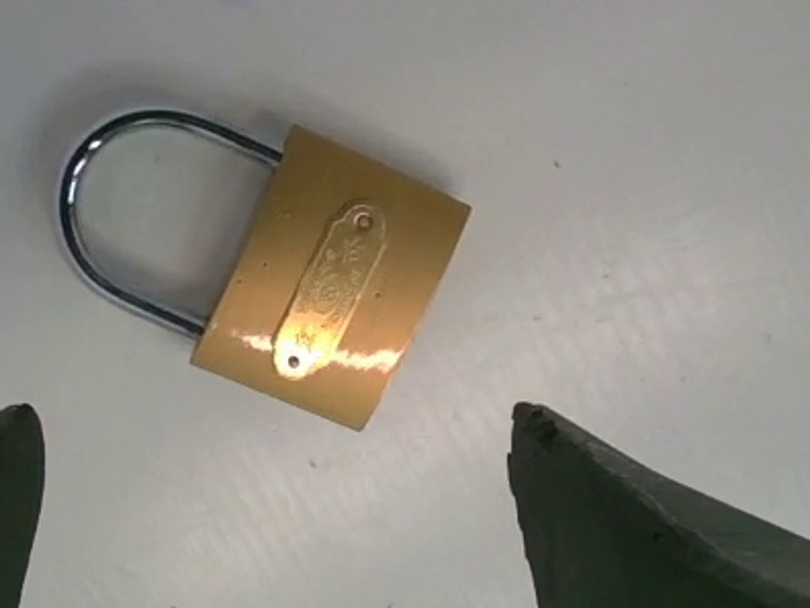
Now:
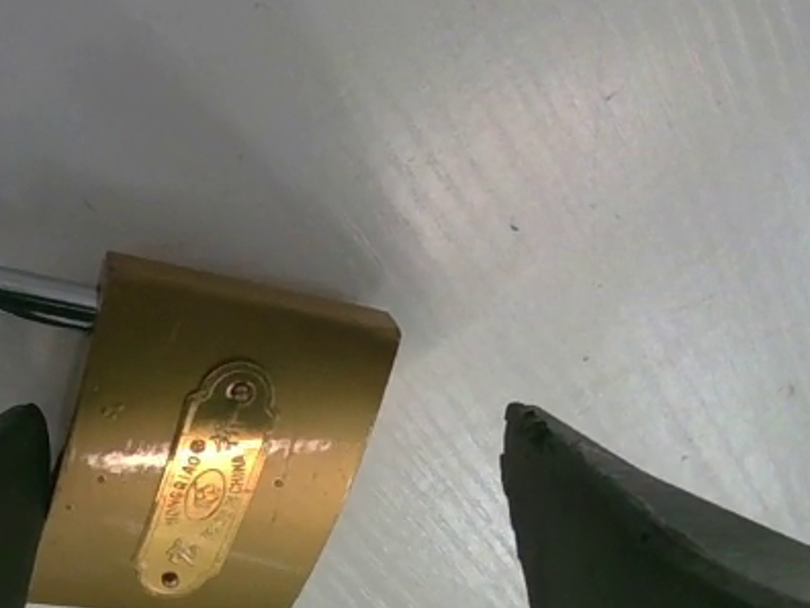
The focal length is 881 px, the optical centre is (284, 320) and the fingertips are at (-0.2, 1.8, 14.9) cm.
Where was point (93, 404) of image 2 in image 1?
[270, 209]
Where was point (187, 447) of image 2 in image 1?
[323, 254]
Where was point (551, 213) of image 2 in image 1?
[585, 158]
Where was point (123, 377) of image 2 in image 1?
[292, 197]
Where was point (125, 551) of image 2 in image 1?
[269, 330]
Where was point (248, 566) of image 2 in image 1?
[347, 364]
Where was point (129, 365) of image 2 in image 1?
[298, 187]
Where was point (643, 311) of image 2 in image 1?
[650, 245]
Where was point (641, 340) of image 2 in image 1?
[647, 269]
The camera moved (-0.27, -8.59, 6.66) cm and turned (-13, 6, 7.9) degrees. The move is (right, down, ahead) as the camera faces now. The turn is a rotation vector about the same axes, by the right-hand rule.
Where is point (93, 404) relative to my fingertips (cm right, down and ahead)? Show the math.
Match in image 1: (270, 209)
Lens distortion: small
With the camera's turn undone = (270, 209) rotated by (13, -6, -7.9) degrees = (143, 5)
Shift in y = 5 - 404 = -399 px
Pixels from centre = 5 - 320 = -315 px
Depth = (focal length × move down - pixels from centre × move ahead) / shift = (881 × (-8.59) - (-315) × 6.66) / (-399) = (-7567.79 - (-2097.9)) / (-399) = -5469.89 / (-399) = 13.7 cm
Right of the camera = (x - centre x) × depth / focal length = (93 - 284) × 13.7 / 881 = -3.0 cm
Down from the camera = (y - centre y) × depth / focal length = (404 - 320) × 13.7 / 881 = 1.3 cm
From the fingertips = (right, down, depth) - fingertips = (-3.0, 1.3, 13.7) - (-0.2, 1.8, 14.9) = (-2.8, -0.5, -1.2) cm
Between the fingers? maybe
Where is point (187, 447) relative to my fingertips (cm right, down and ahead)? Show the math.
Match in image 1: (323, 254)
Lens distortion: small
With the camera's turn undone = (323, 254) rotated by (13, -6, -7.9) degrees = (206, 48)
Shift in y = 48 - 447 = -399 px
Pixels from centre = 48 - 320 = -272 px
Depth = (focal length × move down - pixels from centre × move ahead) / shift = (881 × (-8.59) - (-272) × 6.66) / (-399) = (-7567.79 - (-1811.52)) / (-399) = -5756.27 / (-399) = 14.4 cm
Right of the camera = (x - centre x) × depth / focal length = (187 - 284) × 14.4 / 881 = -1.6 cm
Down from the camera = (y - centre y) × depth / focal length = (447 - 320) × 14.4 / 881 = 2.1 cm
From the fingertips = (right, down, depth) - fingertips = (-1.6, 2.1, 14.4) - (-0.2, 1.8, 14.9) = (-1.4, 0.3, -0.5) cm
Between the fingers? yes
